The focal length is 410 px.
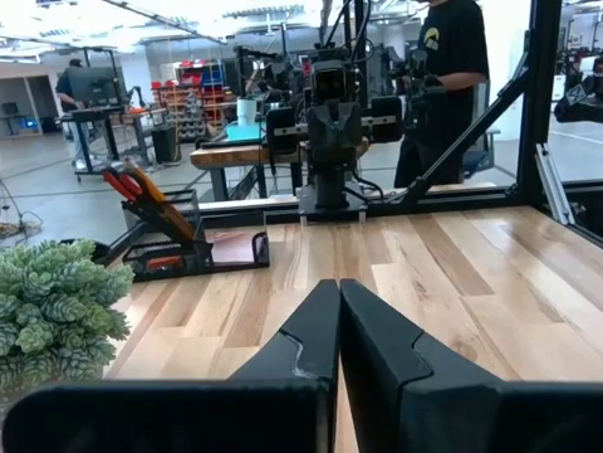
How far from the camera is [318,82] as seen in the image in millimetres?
622

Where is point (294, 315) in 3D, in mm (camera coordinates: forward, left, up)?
(82, 1, -18)

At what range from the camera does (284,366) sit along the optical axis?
61mm

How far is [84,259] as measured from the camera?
1.084 ft

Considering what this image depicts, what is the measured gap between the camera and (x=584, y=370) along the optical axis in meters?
0.334

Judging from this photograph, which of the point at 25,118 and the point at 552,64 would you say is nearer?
the point at 552,64

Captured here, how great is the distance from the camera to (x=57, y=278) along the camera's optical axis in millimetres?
310

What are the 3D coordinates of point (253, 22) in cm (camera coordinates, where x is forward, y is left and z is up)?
(433.7, 51.3, 217.1)

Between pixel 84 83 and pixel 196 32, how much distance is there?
1.360 m

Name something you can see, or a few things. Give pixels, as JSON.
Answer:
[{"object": "person", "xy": [449, 63]}]

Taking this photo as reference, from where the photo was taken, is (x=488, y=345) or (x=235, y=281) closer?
(x=488, y=345)

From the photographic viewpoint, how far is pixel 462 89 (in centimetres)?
154.4

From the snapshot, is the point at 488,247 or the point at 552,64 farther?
the point at 552,64

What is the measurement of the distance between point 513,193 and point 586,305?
13.60 inches

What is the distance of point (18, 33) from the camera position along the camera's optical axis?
425.5cm

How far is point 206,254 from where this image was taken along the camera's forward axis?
604 millimetres

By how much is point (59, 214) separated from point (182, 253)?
366.0cm

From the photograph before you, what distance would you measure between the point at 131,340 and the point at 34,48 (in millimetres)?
5142
